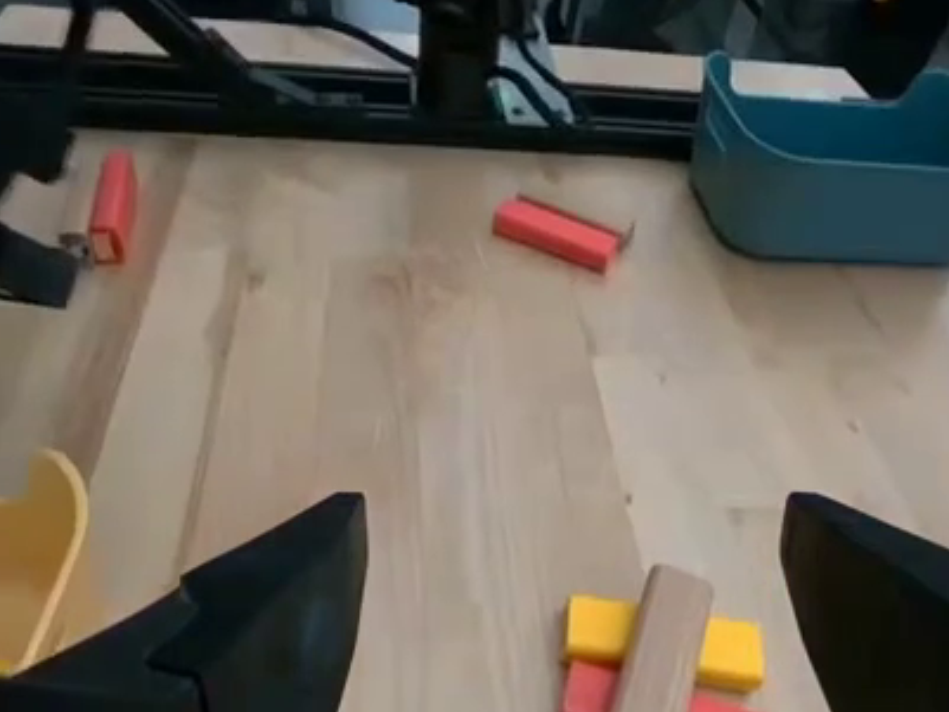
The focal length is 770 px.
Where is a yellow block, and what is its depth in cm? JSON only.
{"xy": [602, 618], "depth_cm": 29.2}
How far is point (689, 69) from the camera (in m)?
0.67
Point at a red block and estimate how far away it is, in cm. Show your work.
Pixel: (580, 242)
Opposite edges: (498, 212), (614, 255)
Size in the image = √((614 - 498)² + (255 - 212)²) = 124 px
Real size ≈ 7.6 cm
Distance from the camera = focal length · real size / size in the image = 770 · 7.6 / 124 = 47.2 cm
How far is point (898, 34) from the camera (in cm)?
221.0
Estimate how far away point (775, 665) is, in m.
0.30
